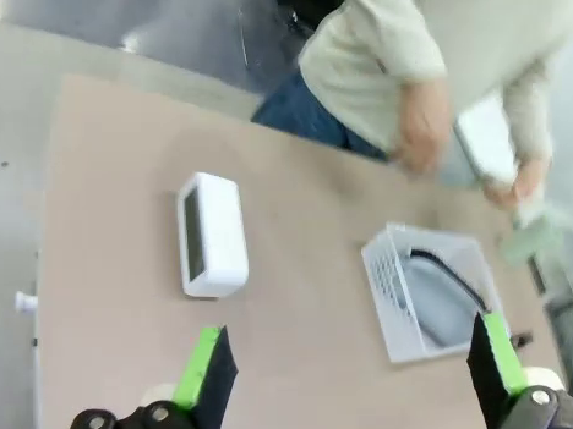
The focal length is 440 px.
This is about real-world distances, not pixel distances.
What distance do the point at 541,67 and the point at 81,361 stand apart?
3.036ft

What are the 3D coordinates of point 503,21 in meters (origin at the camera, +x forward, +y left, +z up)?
(0.639, -0.365, 0.327)

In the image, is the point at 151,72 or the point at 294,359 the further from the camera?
the point at 151,72

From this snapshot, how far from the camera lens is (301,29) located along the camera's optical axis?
286.5 centimetres

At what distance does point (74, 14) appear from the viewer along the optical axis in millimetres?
1731

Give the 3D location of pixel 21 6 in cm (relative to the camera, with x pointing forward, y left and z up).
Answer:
(155.7, 118.4, 89.2)

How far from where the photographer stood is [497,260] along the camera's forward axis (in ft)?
3.324

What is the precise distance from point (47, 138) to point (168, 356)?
1.262 metres

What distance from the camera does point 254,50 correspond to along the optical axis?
245.8 centimetres

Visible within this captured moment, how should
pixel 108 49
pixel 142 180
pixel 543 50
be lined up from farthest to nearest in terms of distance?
pixel 108 49 → pixel 543 50 → pixel 142 180

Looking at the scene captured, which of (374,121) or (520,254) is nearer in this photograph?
(374,121)

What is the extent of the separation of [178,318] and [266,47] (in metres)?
2.367

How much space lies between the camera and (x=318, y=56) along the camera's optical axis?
816mm

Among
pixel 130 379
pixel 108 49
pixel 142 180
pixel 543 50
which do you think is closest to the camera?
pixel 130 379

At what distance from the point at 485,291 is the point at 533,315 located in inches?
14.07

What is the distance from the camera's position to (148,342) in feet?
1.444

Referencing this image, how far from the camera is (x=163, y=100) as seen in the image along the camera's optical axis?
2.022 ft

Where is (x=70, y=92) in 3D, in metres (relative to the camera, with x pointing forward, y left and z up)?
(0.522, 0.286, 0.157)

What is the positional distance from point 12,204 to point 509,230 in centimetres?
150.8

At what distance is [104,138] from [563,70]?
131.95 inches

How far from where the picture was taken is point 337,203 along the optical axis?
0.738 m

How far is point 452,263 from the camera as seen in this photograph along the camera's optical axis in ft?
2.656

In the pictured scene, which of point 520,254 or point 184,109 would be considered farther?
point 520,254
